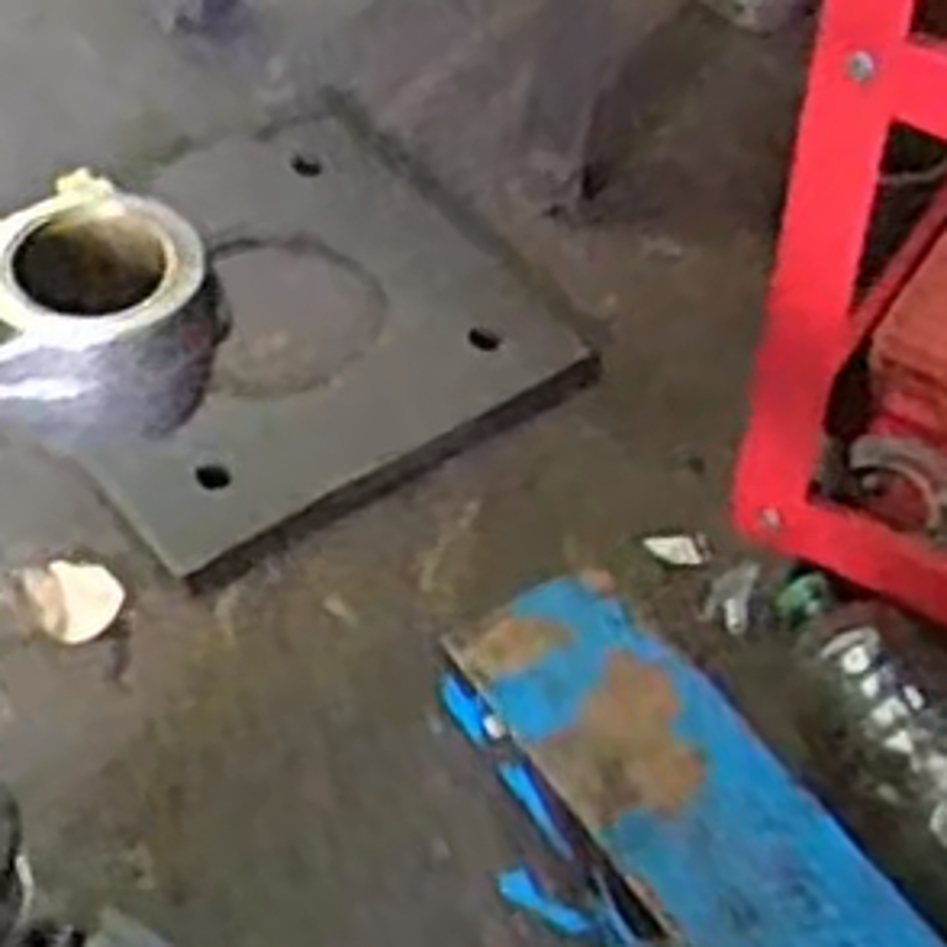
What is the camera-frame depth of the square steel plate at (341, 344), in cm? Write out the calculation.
Opposite edges: (84, 473), (512, 244)
Physical span across the view ≈ 30.5 cm
Apparent span = √((512 - 84)² + (473 - 244)²) = 485 px
Focal length ≈ 2090 px
Distance from the camera = focal length · physical span / apparent span = 2090 · 30.5 / 485 = 131.4 cm
